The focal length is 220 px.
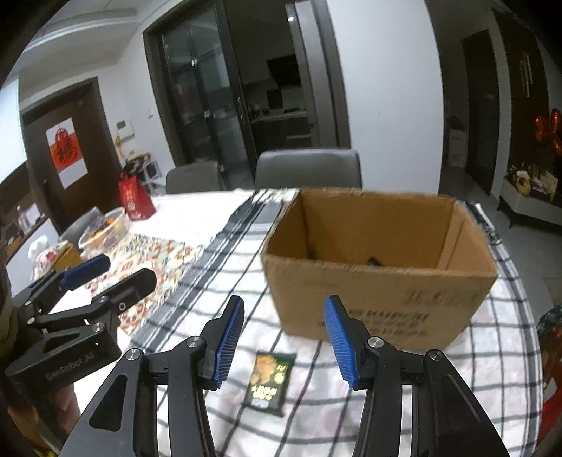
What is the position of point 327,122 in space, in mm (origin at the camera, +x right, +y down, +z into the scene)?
(292, -805, 1282)

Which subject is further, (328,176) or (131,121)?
(131,121)

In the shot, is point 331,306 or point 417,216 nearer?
point 331,306

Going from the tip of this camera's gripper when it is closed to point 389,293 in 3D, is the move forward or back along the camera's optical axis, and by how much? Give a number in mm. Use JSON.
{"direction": "forward", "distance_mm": 40}

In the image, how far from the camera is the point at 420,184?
1.162m

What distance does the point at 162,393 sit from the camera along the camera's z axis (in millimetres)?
225

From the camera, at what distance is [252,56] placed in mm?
2560

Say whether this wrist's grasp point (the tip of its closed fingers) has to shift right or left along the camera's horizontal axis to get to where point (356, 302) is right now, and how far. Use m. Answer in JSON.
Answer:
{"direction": "right", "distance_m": 0.067}

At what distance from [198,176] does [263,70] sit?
3164 mm

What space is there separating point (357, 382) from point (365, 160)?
1375 mm

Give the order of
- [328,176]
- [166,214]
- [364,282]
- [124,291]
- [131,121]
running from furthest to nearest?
[131,121], [166,214], [328,176], [364,282], [124,291]

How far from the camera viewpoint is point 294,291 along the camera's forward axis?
0.209 metres

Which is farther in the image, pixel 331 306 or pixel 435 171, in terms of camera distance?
pixel 435 171

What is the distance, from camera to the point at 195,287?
15.79 inches

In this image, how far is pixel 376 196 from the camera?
0.870 ft

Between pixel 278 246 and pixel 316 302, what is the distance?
7.3 cm

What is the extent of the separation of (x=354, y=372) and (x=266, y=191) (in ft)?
2.212

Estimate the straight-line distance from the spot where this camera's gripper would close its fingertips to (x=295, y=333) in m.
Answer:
0.167

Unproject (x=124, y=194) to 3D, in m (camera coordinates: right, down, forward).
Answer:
(-0.671, -0.199, 0.715)

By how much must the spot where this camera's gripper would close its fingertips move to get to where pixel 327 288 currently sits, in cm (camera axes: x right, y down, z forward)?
(3.8, 0.5, 6.2)

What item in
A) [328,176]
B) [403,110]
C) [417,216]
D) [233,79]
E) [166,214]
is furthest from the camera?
[233,79]

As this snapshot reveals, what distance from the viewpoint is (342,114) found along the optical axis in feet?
3.591

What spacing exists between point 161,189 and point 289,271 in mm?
2204

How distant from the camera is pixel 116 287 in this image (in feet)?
0.333

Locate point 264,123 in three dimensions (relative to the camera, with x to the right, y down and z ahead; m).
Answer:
(-0.325, -1.934, 3.166)

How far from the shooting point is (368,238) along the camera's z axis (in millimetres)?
309

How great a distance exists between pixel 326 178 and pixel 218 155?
1.385 meters
